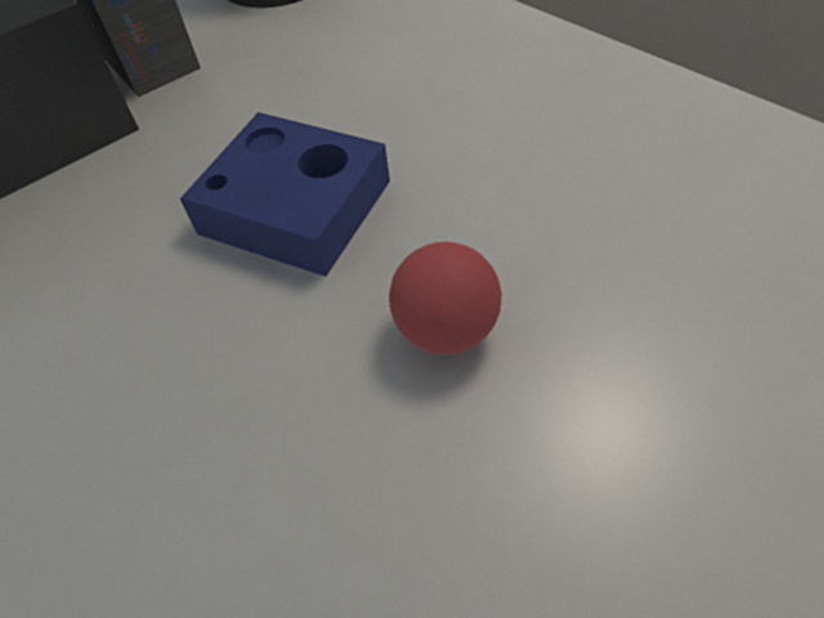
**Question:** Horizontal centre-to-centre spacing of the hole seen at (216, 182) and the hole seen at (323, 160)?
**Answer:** approx. 49 millimetres

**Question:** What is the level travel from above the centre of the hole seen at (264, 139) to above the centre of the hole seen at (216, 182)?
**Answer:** approx. 33 millimetres

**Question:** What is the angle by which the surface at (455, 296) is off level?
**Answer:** approx. 37°

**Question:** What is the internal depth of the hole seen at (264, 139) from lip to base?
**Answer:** approx. 4 millimetres

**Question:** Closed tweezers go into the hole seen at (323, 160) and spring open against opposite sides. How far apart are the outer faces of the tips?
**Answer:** approx. 23 millimetres

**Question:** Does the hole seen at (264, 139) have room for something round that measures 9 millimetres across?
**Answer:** yes

